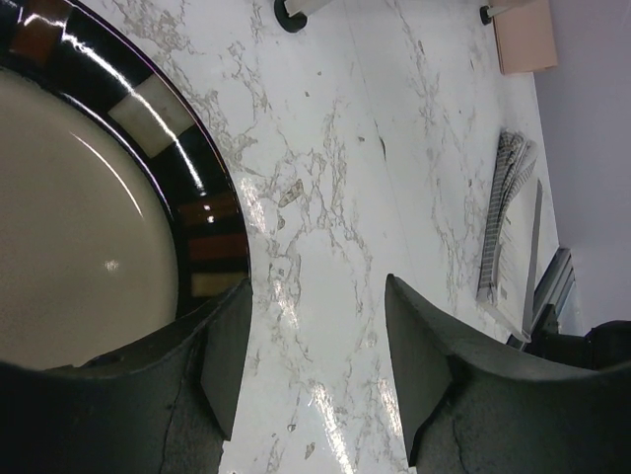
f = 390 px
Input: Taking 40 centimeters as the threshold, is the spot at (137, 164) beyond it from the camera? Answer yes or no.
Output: no
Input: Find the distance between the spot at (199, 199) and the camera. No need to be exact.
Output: ~18 centimeters
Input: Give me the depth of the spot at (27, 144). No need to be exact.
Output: ~14 centimeters
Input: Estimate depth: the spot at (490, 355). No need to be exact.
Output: ~8 centimeters
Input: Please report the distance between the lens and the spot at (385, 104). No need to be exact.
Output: ~33 centimeters
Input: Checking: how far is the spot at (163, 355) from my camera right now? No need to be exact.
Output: ~8 centimeters
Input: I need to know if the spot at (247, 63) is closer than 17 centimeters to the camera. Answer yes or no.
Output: no
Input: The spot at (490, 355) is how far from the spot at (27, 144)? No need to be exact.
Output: ~17 centimeters
